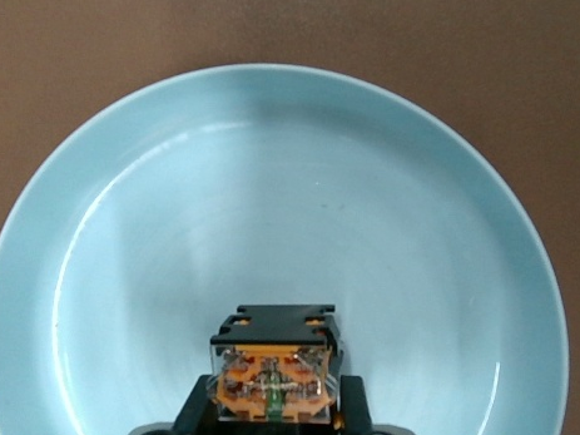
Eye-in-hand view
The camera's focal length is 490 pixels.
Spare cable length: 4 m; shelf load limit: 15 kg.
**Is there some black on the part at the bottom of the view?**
Yes, on its top.

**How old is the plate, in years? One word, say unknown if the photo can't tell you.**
Unknown

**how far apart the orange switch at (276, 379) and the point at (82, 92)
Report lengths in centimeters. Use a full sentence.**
From the orange switch at (276, 379) to the point at (82, 92) it is 11.9 cm.

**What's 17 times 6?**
It's 102.

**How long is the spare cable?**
The spare cable is 4 m long.

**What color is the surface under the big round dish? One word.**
Brown

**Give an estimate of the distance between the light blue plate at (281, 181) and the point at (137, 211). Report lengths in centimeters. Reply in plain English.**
Straight-line distance, the light blue plate at (281, 181) to the point at (137, 211): 5.0 cm.

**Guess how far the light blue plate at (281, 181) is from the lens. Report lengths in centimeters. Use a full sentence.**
Relative to the camera, the light blue plate at (281, 181) sits at a depth of 16.1 cm.

